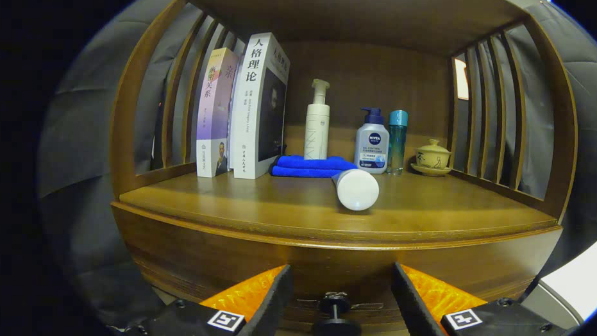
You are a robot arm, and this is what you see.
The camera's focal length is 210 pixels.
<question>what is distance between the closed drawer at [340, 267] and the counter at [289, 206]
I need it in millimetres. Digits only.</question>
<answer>78</answer>
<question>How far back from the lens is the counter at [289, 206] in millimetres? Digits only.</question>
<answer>185</answer>
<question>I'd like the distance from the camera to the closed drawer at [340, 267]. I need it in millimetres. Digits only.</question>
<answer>128</answer>
